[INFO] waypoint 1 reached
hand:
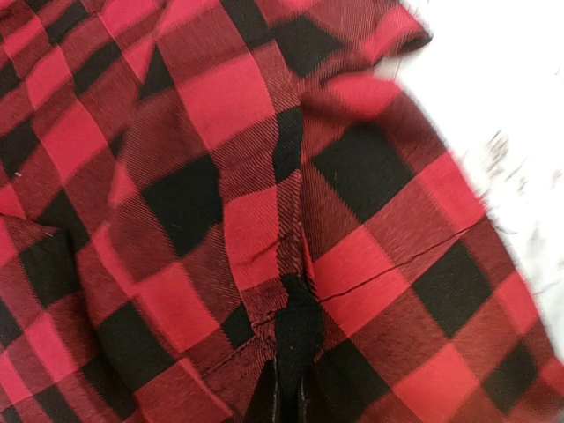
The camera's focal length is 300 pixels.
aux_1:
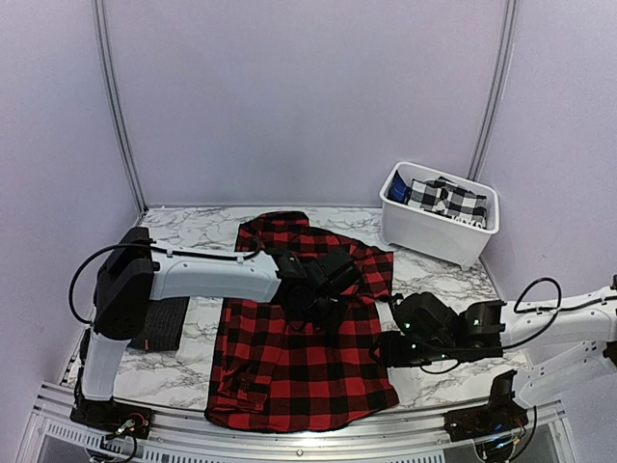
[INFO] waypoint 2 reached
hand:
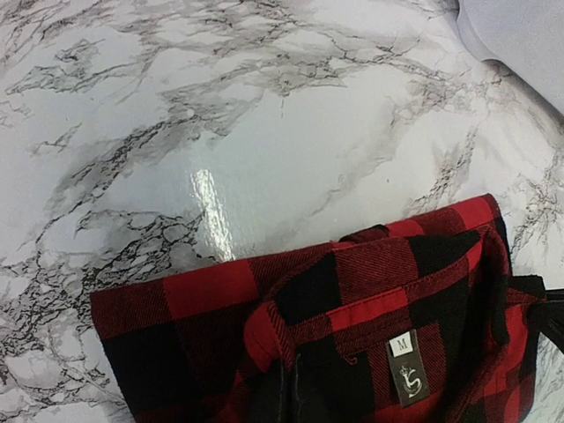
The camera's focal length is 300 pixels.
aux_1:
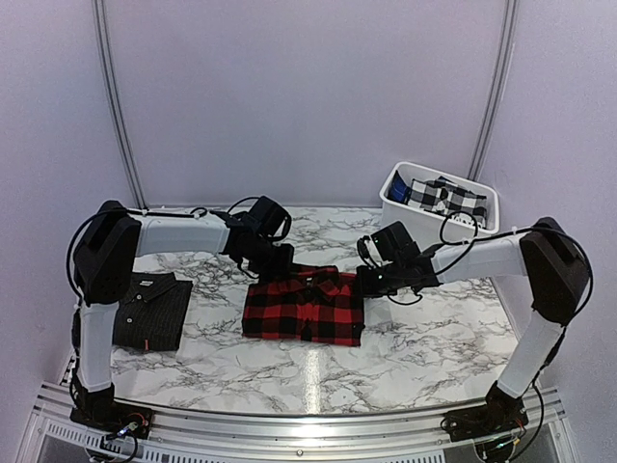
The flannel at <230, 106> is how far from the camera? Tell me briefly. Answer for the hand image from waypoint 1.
12.5 centimetres or so.
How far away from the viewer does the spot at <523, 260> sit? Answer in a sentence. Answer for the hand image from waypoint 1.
It's 13.6 centimetres away.
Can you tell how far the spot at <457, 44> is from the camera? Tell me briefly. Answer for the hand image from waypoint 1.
Around 15.2 centimetres.
